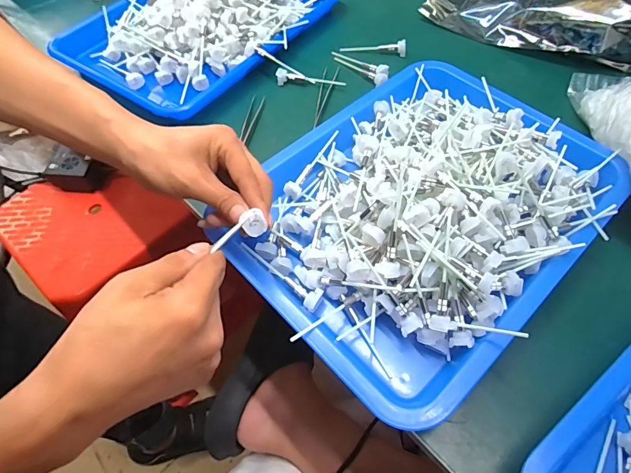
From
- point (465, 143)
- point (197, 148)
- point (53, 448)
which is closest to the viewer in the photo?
point (53, 448)

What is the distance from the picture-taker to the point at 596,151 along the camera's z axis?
369 millimetres

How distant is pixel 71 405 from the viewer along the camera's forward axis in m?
0.21

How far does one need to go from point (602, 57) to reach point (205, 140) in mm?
475

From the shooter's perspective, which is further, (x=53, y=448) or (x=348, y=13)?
(x=348, y=13)

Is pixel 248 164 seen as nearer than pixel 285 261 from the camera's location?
Yes

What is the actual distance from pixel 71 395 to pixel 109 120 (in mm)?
197

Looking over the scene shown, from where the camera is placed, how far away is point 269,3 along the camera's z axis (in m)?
0.54

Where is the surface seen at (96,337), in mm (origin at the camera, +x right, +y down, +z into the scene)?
(-108, 50, 211)

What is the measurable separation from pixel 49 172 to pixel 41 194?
0.05 m

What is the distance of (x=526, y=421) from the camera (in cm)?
27.7

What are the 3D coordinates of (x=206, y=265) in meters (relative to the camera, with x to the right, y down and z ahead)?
(-0.065, 0.018, 0.252)

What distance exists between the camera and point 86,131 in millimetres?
317

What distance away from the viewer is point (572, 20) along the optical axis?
459mm

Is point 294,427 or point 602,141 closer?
point 602,141

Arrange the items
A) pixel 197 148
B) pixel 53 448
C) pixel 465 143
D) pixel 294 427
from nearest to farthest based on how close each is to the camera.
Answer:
pixel 53 448, pixel 197 148, pixel 465 143, pixel 294 427

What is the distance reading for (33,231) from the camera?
779mm

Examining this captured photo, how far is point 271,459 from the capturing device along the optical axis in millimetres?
516

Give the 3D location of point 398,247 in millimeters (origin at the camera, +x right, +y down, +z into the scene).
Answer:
(63, 9, 299)

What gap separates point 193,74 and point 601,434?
1.747ft

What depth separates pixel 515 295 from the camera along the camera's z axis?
0.974 feet

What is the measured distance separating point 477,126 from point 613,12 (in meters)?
0.27

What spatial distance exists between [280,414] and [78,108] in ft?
1.26
